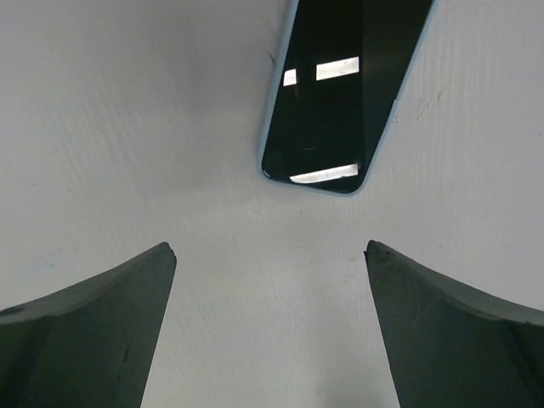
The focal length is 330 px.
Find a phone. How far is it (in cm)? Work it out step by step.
Location: (346, 50)
Edge pixels: (276, 72), (394, 100)
Span in the image = sqrt((394 - 276)^2 + (100 - 72)^2) = 121 px
True span ≈ 7.3 cm
Distance = focal length * true span / span in the image = 330 * 7.3 / 121 = 19.9 cm
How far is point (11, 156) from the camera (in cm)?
21.4
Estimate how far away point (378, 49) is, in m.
0.185
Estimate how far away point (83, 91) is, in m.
0.197
